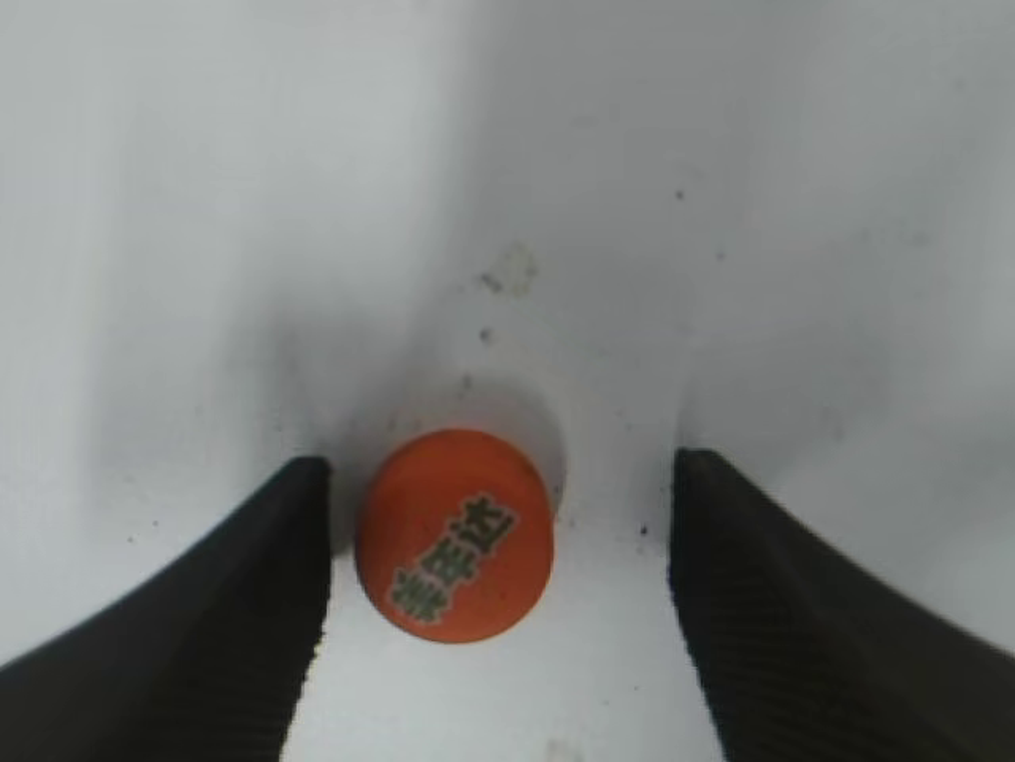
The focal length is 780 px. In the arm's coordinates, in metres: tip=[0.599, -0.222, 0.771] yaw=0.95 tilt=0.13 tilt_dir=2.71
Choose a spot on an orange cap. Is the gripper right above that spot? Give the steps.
Orange cap: at (455, 534)
Spot straight below the gripper: (504, 515)
Gap right in the picture ≈ -0.007 m
Gap up in the picture ≈ 0.008 m (as if seen from straight overhead; perspective puts the point's pixel below the landing spot)
Picture right, in the arm's axes = (cos(yaw), sin(yaw)) = (cos(0.95), sin(0.95)) = (0.582, 0.813)
Picture up, in the arm's axes = (-sin(yaw), cos(yaw)) = (-0.813, 0.582)
Move = gap right × picture right + gap up × picture up = -0.007 × (0.582, 0.813) + 0.008 × (-0.813, 0.582) = (-0.011, -0.001) m
Goal = tip + move = (0.599, -0.222) + (-0.011, -0.001) = (0.588, -0.223) m
Distance to move = √((-0.011)² + (-0.001)²) = 0.011 m
Lined up (within 0.02 m)? 0.011 < 0.02, so yes
